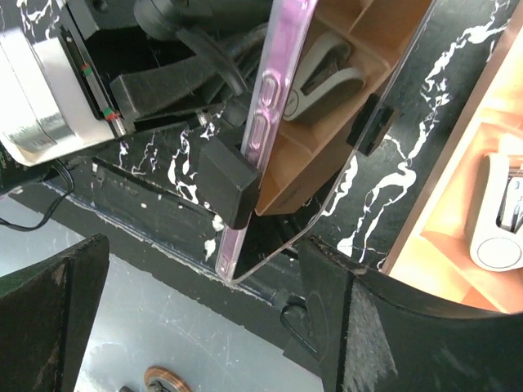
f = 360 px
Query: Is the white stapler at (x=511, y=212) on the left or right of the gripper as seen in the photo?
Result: Right.
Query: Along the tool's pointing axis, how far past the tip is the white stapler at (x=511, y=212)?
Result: Approx. 3.3 cm.
